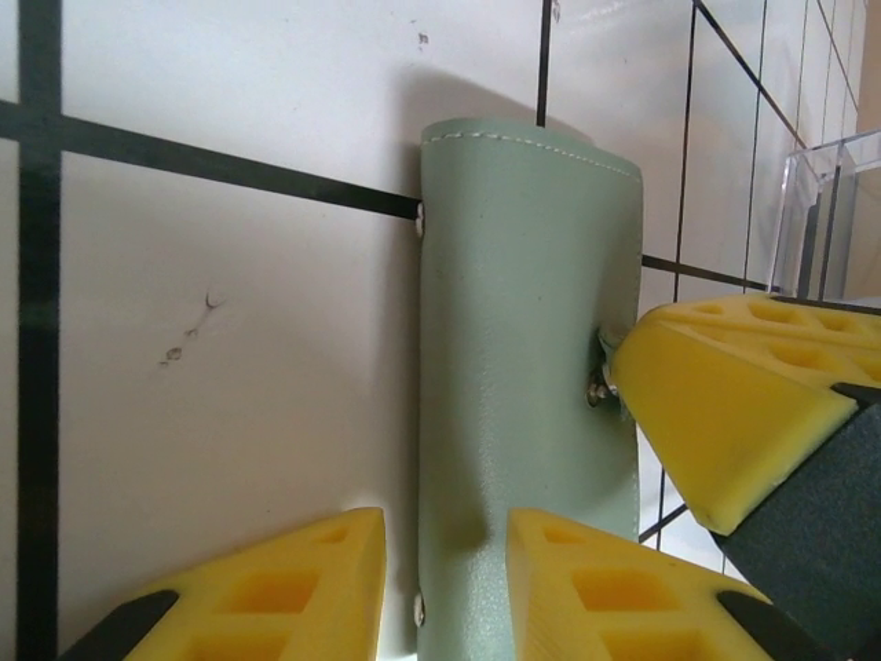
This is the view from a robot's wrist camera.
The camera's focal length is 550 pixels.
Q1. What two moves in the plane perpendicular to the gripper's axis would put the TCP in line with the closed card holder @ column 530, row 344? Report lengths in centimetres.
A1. 1.6 centimetres to the right, 2.5 centimetres up.

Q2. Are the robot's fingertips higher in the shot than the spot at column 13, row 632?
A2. Yes.

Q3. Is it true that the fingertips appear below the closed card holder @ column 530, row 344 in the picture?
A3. Yes.

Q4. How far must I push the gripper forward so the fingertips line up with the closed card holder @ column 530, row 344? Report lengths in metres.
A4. 0.022 metres.

